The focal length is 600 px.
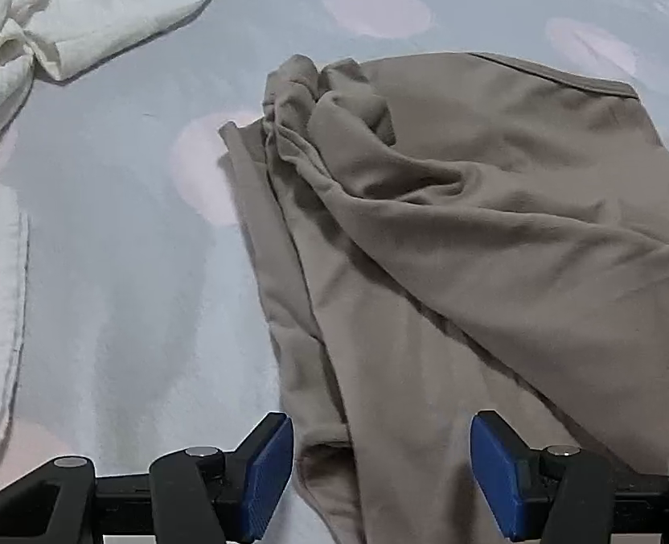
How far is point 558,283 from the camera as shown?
0.19 m

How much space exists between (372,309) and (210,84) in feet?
0.53

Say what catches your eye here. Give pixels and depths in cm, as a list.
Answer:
- taupe shirt [510, 228]: 19.5 cm

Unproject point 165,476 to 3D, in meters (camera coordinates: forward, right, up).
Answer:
(0.092, -0.028, -0.033)

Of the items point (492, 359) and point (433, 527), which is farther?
point (492, 359)

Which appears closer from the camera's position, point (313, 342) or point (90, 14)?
point (313, 342)

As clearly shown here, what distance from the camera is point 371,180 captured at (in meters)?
0.21

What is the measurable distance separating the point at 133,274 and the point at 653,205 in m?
0.21

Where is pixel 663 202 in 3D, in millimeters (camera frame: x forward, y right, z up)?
(231, 142, 31)

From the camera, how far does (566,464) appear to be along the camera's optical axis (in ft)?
0.31

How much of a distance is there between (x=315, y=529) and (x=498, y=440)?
0.08 m

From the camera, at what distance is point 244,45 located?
1.040 feet

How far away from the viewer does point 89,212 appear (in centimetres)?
23.4

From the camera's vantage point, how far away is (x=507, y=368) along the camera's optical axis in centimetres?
19.3

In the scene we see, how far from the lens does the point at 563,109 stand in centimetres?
26.9

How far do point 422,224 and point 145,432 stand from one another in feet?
0.38

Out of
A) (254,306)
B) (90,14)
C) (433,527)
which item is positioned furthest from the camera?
(90,14)

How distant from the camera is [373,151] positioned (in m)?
0.21
